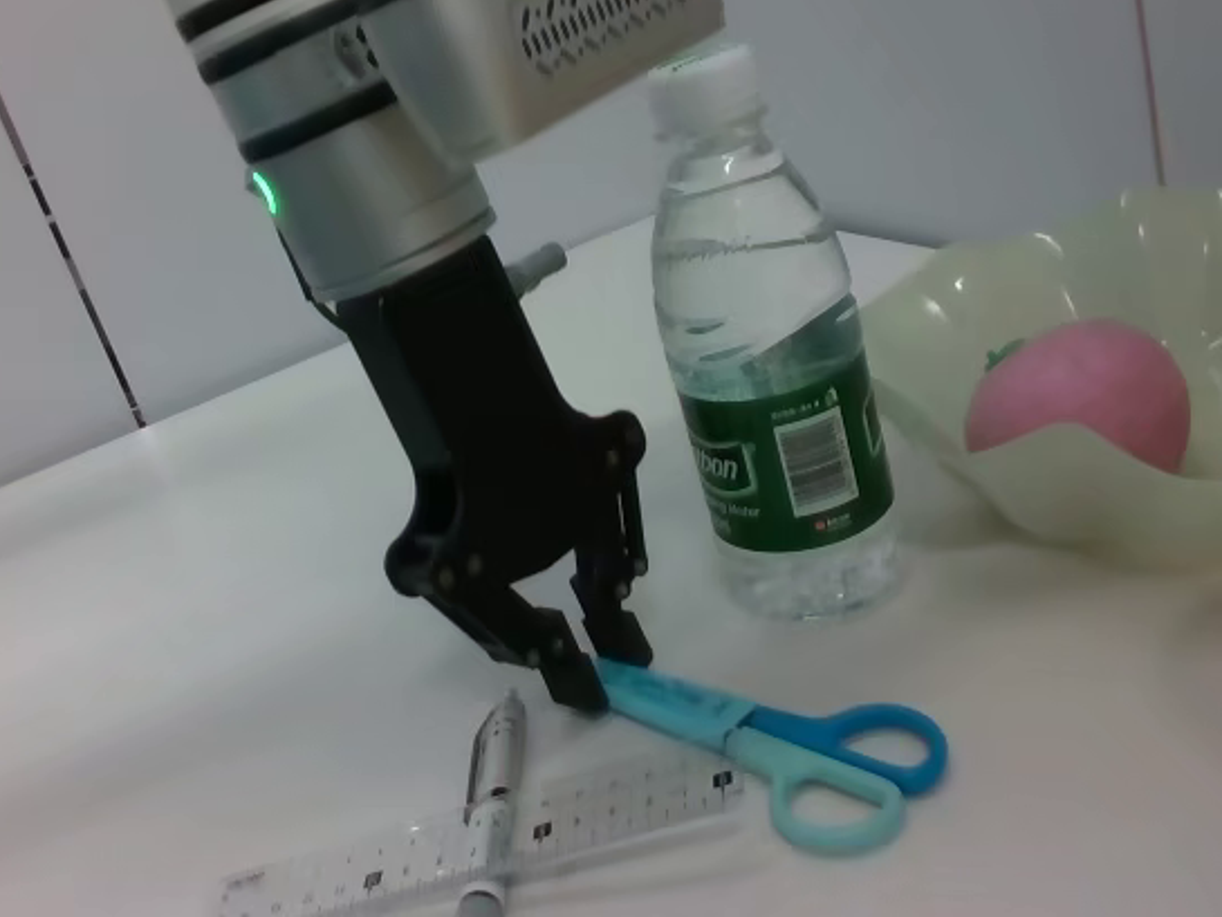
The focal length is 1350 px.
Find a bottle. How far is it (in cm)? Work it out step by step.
Position in the image: (761, 332)
Opposite edges: (666, 357), (858, 311)
Size in the image = √((858 - 666)² + (357 - 311)²) = 197 px
Physical size ≈ 5.7 cm
Distance = focal length × physical size / size in the image = 1350 × 5.7 / 197 = 39.1 cm
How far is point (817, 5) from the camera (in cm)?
73.3
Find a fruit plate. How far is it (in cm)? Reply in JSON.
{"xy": [1140, 265], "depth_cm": 52.3}
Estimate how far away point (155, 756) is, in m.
0.477
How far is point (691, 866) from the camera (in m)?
0.351
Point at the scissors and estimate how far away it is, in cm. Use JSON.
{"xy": [797, 749], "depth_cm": 37.4}
